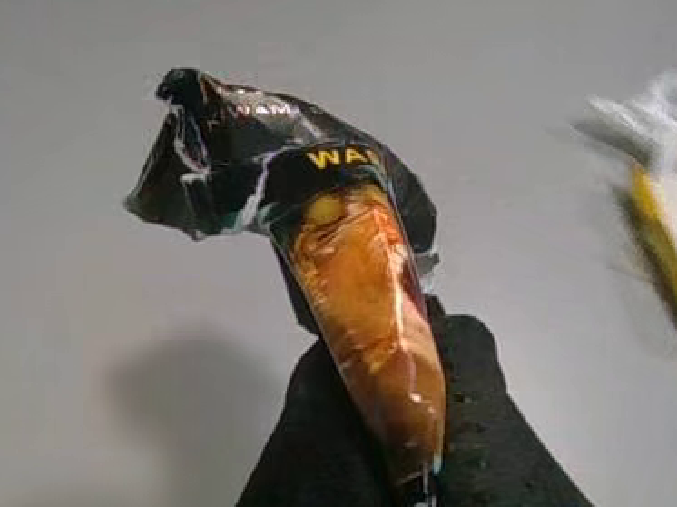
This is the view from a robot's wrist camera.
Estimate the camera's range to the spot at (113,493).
roughly 19 cm
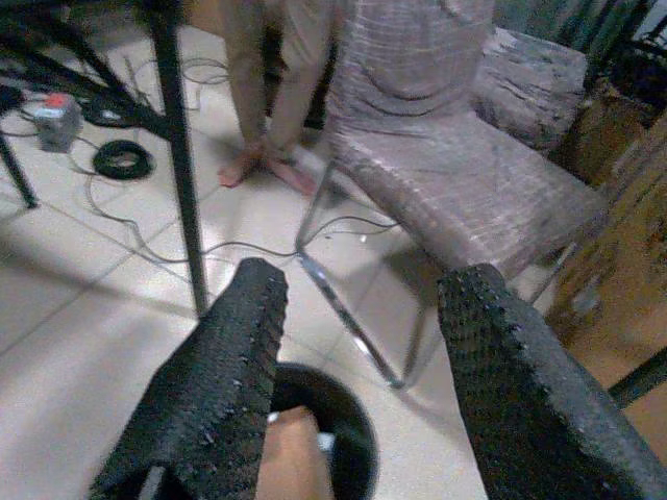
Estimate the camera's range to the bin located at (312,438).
roughly 63 cm
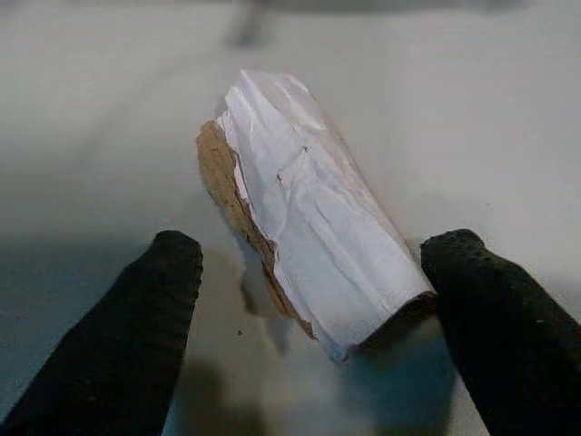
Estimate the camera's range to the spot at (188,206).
roughly 11 cm
